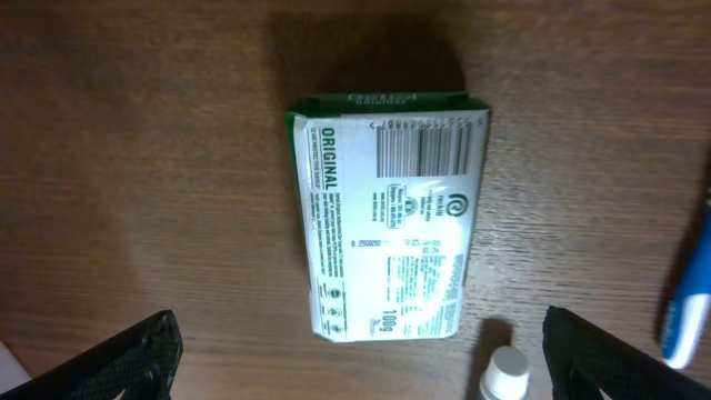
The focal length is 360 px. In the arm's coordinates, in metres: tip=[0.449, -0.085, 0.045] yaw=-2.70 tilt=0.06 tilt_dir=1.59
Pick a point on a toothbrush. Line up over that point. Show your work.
Toothbrush: pixel (687, 310)
Going straight down, the gripper lands at: (354, 266)
Offset right in the picture ≈ 0.134 m
Offset up in the picture ≈ -0.032 m
Picture right, in the arm's axes = (cos(yaw), sin(yaw)) = (cos(-2.70), sin(-2.70)) = (-0.904, -0.427)
Picture up, in the arm's axes = (-sin(yaw), cos(yaw)) = (0.427, -0.904)
Move = offset right × picture right + offset up × picture up = 0.134 × (-0.904, -0.427) + (-0.032) × (0.427, -0.904) = (-0.135, -0.028) m
Target = tip + move = (0.449, -0.085) + (-0.135, -0.028) = (0.314, -0.113) m
Distance to move = √((-0.135)² + (-0.028)²) = 0.138 m
Lined up before the move (within 0.02 m)? 0.138 ≥ 0.02, so no
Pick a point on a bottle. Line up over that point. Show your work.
Bottle: pixel (504, 379)
Going straight down, the gripper lands at: (354, 266)
Offset right in the picture ≈ 0.066 m
Offset up in the picture ≈ -0.069 m
Picture right, in the arm's axes = (cos(yaw), sin(yaw)) = (cos(-2.70), sin(-2.70)) = (-0.904, -0.427)
Picture up, in the arm's axes = (-sin(yaw), cos(yaw)) = (0.427, -0.904)
Move = offset right × picture right + offset up × picture up = 0.066 × (-0.904, -0.427) + (-0.069) × (0.427, -0.904) = (-0.089, 0.034) m
Target = tip + move = (0.449, -0.085) + (-0.089, 0.034) = (0.360, -0.051) m
Distance to move = √((-0.089)² + 0.034²) = 0.095 m
Lined up before the move (within 0.02 m)? 0.095 ≥ 0.02, so no
